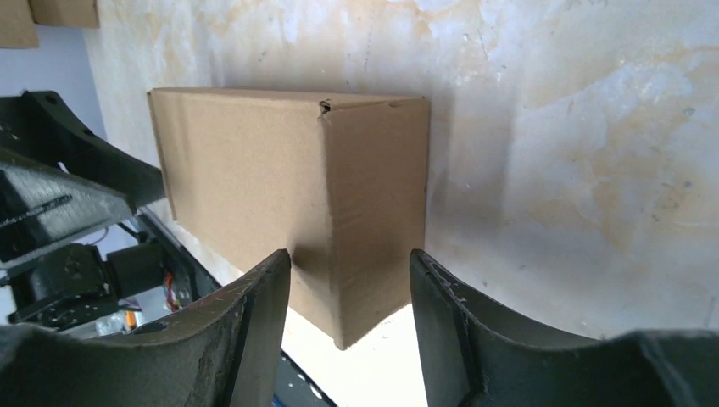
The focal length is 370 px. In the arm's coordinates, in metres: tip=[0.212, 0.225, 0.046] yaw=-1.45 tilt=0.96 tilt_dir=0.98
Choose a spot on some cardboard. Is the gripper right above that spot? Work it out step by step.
Cardboard: at (295, 167)
Going straight down, the gripper lands at: (350, 256)
Gap right in the picture ≈ -0.006 m
Gap up in the picture ≈ 0.038 m
Picture right, in the arm's axes = (cos(yaw), sin(yaw)) = (cos(-1.45), sin(-1.45)) = (0.121, -0.993)
Picture up, in the arm's axes = (-sin(yaw), cos(yaw)) = (0.993, 0.121)
Move = gap right · picture right + gap up · picture up = -0.006 · (0.121, -0.993) + 0.038 · (0.993, 0.121) = (0.037, 0.011) m
Target = tip + move = (0.212, 0.225) + (0.037, 0.011) = (0.249, 0.236) m
Length of the move = √(0.037² + 0.011²) = 0.039 m
Lined up (within 0.02 m)? 0.039 ≥ 0.02, so no
